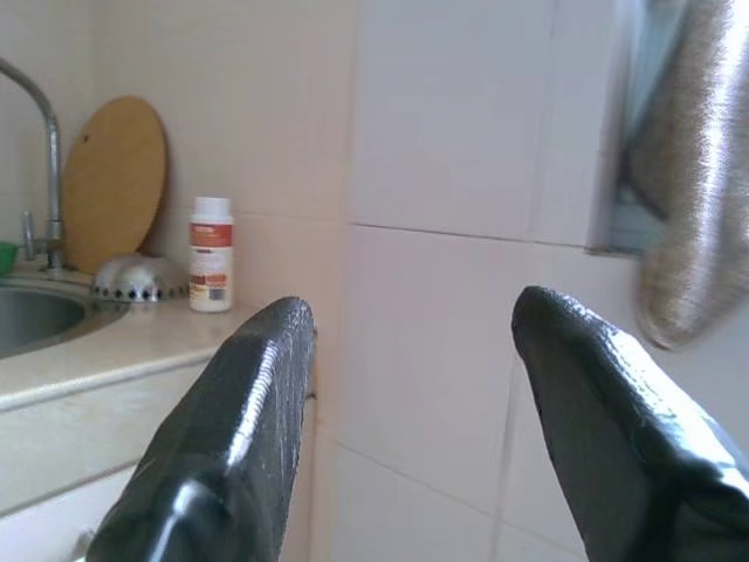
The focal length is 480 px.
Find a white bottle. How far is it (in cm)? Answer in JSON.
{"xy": [212, 223], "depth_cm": 54.0}
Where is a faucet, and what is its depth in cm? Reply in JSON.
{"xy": [53, 245], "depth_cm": 75.3}
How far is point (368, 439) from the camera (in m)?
0.50
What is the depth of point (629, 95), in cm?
35.0
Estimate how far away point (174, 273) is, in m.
0.64
